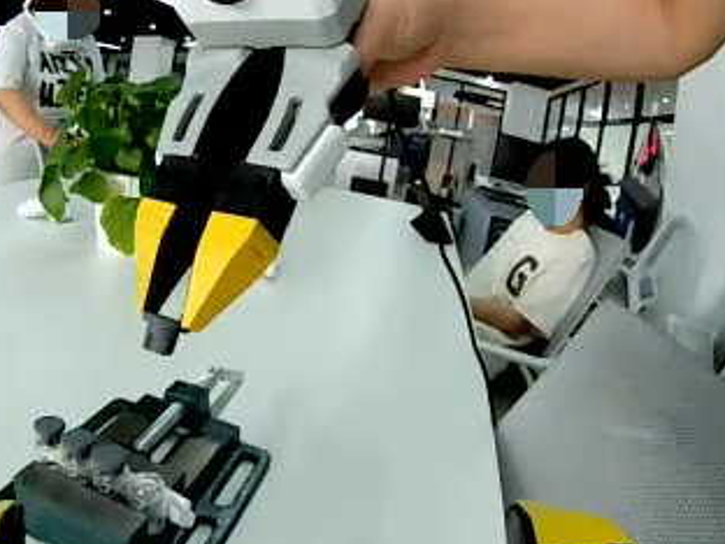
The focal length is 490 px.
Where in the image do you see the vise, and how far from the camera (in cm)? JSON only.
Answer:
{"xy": [140, 487], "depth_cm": 21.5}

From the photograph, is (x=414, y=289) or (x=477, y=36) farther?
(x=414, y=289)

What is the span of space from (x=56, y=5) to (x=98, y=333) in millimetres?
1352

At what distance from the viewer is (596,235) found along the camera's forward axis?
1.236 metres

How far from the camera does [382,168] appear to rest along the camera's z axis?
431.9 cm

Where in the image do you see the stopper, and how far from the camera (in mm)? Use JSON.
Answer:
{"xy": [159, 335], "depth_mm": 174}

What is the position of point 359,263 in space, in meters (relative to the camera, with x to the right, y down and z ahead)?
(-0.006, -0.016, 0.926)

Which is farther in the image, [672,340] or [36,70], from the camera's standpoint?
[36,70]

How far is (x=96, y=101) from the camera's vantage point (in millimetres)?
606

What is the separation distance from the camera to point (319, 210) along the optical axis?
54.41 inches

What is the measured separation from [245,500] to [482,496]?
184mm

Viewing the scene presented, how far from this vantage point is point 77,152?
0.600m

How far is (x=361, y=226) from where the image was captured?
126.3cm

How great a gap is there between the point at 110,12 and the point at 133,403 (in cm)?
618.0

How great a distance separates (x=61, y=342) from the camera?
410mm

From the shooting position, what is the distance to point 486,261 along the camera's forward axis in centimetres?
139.2

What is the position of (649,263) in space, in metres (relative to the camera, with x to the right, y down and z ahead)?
(1.456, -0.061, 2.163)

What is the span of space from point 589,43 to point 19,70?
150.7 centimetres

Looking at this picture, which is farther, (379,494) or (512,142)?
(512,142)

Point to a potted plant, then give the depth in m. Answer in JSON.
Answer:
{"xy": [105, 149], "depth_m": 0.607}
